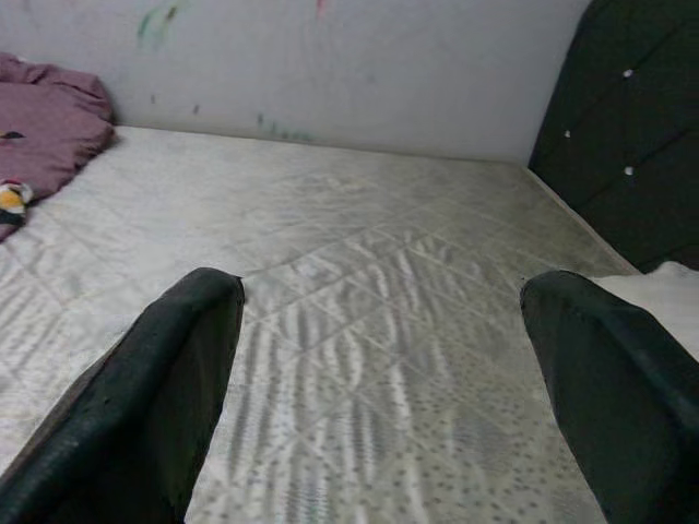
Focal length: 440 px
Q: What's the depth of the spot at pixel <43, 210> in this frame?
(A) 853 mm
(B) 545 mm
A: (A)
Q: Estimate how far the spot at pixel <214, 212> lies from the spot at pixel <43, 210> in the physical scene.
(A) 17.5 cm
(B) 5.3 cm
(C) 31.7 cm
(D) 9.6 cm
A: (C)
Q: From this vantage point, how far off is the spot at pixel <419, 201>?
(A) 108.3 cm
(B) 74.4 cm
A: (A)
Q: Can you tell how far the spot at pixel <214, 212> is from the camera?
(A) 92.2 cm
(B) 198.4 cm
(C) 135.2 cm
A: (A)
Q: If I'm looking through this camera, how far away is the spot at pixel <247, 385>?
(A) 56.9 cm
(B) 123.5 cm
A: (A)
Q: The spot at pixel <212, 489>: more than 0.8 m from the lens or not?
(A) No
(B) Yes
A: (A)
